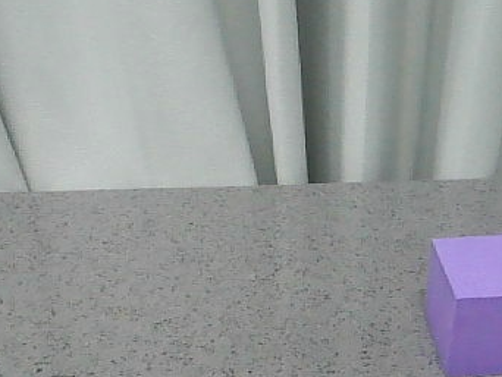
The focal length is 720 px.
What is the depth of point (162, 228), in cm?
56.9
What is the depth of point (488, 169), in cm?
63.1
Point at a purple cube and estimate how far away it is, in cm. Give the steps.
Location: (495, 297)
Edges: (492, 236), (498, 373)
Apparent size = √((498 − 492)² + (373 − 236)²) = 137 px
True size ≈ 8.1 cm
Depth = focal length × true size ÷ apparent size = 720 × 8.1 ÷ 137 = 42.6 cm
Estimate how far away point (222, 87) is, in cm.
58.1
